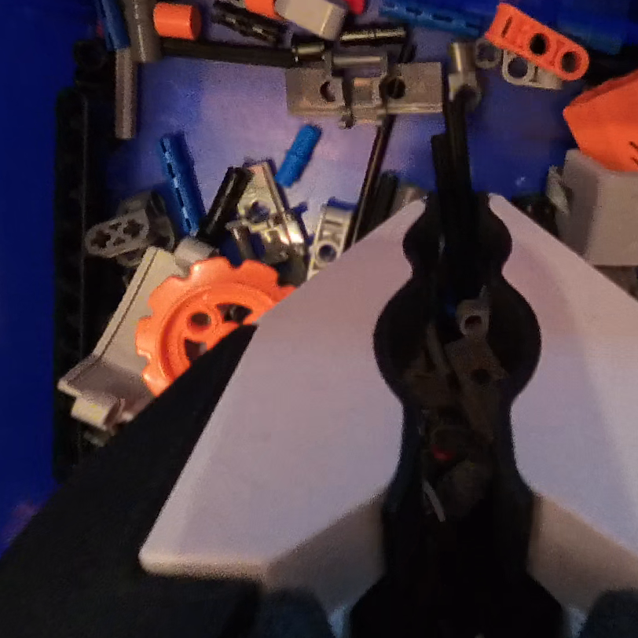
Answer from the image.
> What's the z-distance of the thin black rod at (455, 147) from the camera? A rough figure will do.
~14cm
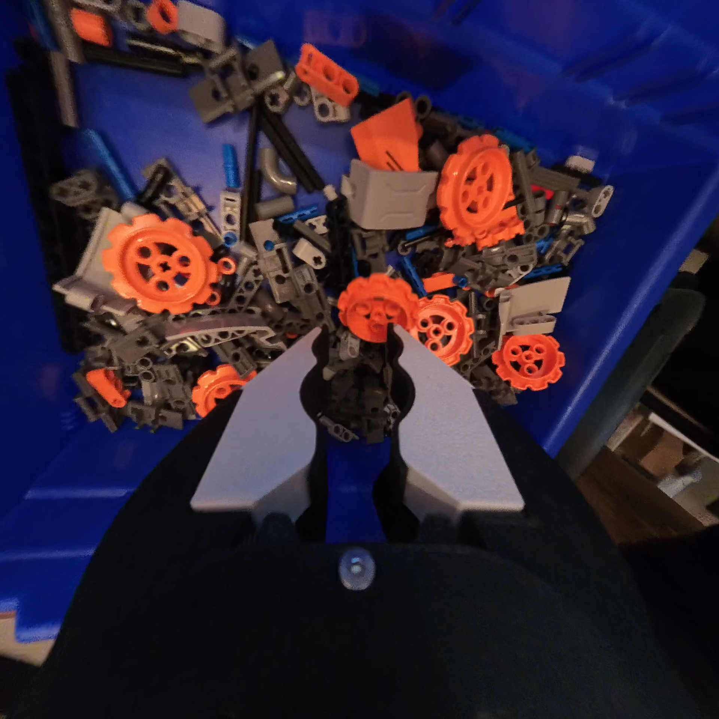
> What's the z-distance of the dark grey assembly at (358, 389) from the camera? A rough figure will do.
~19cm
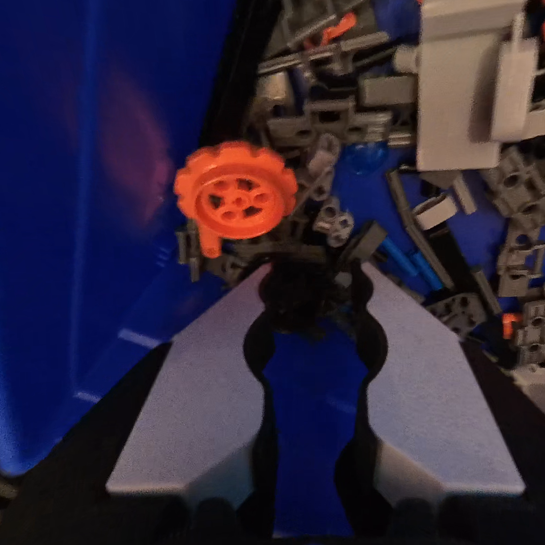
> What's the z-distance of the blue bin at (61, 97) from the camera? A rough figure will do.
~6cm
